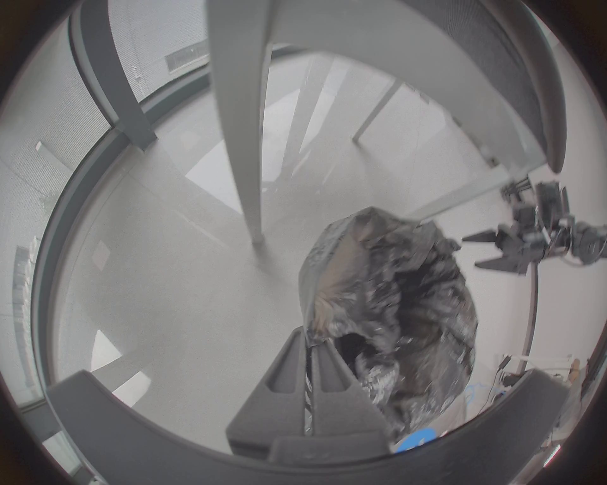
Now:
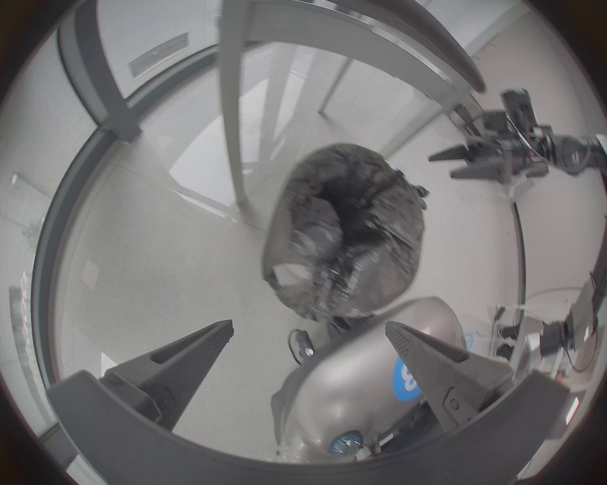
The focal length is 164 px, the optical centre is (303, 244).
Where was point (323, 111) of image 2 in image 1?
[357, 140]
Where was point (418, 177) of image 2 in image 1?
[449, 222]
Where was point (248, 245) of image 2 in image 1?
[259, 296]
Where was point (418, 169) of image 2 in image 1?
[450, 212]
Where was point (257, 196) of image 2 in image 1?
[276, 238]
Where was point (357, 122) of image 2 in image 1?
[393, 154]
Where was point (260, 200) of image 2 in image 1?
[278, 243]
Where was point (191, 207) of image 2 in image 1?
[200, 242]
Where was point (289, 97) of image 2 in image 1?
[323, 118]
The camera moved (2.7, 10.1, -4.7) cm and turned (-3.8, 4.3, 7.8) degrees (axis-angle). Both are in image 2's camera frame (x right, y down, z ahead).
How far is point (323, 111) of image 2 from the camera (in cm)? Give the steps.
Same point in image 1: (357, 140)
Lens distortion: too large to triangulate
Estimated depth ~ 54.7 cm
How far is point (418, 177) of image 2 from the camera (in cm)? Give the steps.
Same point in image 1: (449, 222)
Lens distortion: too large to triangulate
Estimated depth ~ 65.1 cm
